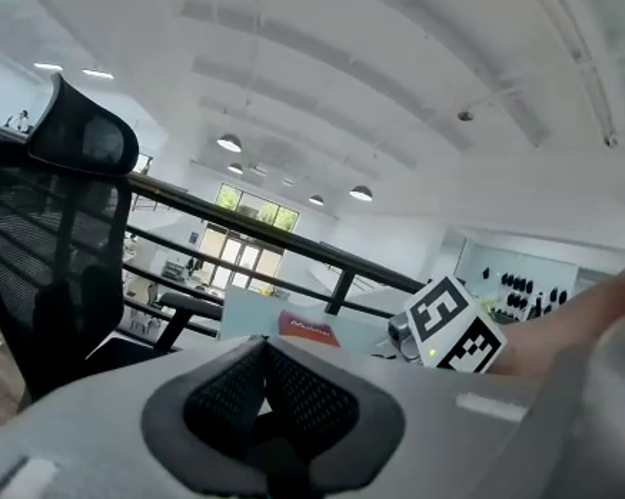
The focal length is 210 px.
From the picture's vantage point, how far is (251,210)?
640.6cm

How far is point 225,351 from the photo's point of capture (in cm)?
8.8

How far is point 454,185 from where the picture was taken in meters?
4.39

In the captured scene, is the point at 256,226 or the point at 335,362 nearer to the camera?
the point at 335,362

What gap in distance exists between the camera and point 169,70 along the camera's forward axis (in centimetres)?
262.1

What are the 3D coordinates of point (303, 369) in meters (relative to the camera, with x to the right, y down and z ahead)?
(-0.002, 0.050, 0.086)

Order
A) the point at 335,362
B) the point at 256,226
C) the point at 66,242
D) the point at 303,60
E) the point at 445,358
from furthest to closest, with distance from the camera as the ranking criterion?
the point at 303,60, the point at 256,226, the point at 66,242, the point at 445,358, the point at 335,362

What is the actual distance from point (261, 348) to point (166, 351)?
2.719 feet

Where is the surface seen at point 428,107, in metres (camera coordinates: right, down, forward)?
(2.091, -2.319, 3.199)

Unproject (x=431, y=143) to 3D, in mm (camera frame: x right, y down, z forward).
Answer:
(2480, -2049, 4006)

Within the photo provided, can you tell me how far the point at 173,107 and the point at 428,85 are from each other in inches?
190.59

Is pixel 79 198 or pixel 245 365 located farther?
pixel 79 198

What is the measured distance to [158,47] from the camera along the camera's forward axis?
6.456 feet

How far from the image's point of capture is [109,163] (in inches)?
13.97

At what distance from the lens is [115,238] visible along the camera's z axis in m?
0.45

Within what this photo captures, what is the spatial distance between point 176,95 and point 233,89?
1.28m

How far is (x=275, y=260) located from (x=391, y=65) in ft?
20.27

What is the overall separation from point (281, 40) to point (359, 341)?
12.630ft

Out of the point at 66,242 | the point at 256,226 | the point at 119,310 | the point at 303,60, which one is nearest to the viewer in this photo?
the point at 66,242

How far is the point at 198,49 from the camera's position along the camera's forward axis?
8.840ft

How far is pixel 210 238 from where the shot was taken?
6472 millimetres

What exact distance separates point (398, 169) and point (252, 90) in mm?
3993

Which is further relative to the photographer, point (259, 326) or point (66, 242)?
point (259, 326)
